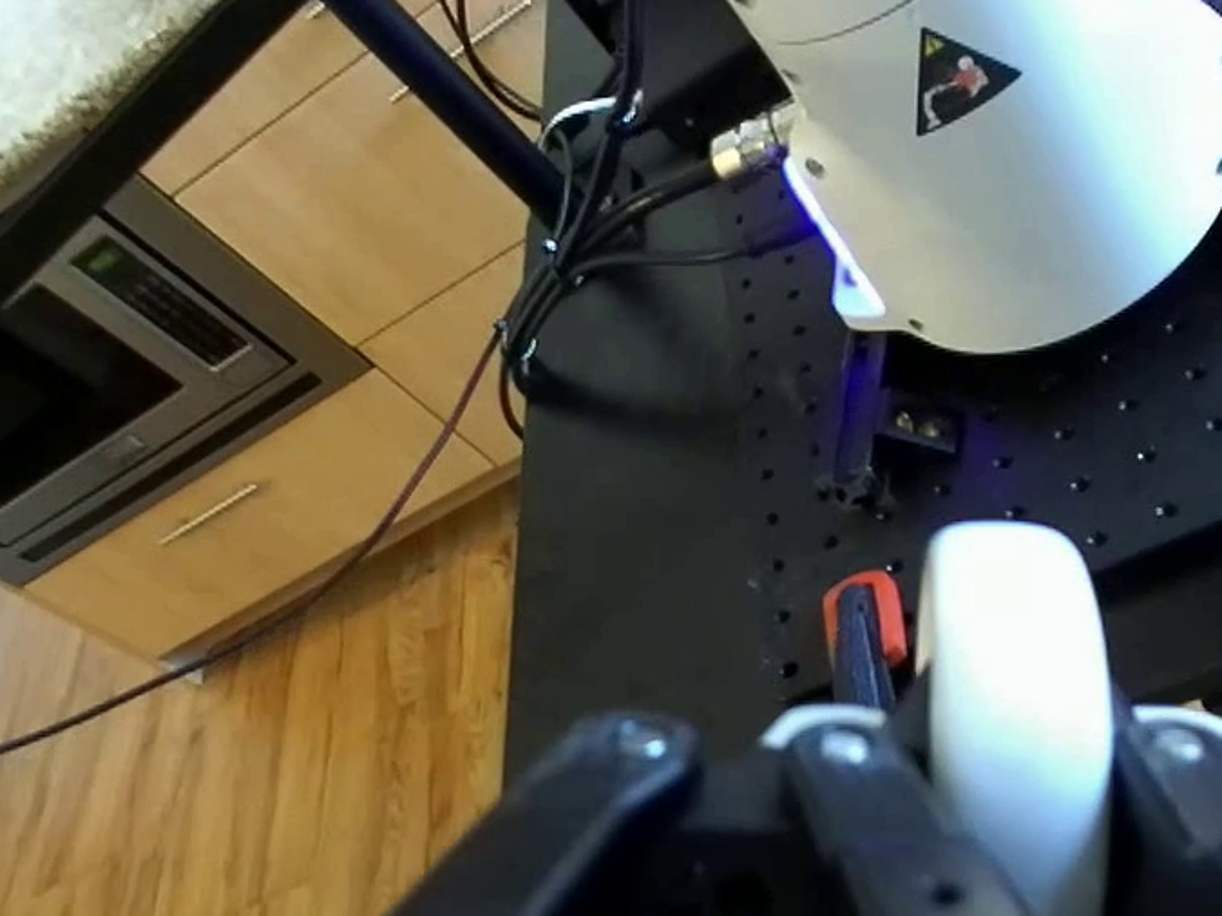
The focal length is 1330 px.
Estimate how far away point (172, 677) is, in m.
2.232
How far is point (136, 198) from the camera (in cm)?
164.8
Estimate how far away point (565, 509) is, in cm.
65.5
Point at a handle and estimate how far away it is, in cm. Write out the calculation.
Position in the image: (1023, 685)
Edge pixels: (929, 744), (1114, 744)
Size in pixels = 1114 - 929 = 185 px
Real size ~ 1.8 cm
Depth = focal length * real size / size in pixels = 1330 * 1.8 / 185 = 12.9 cm
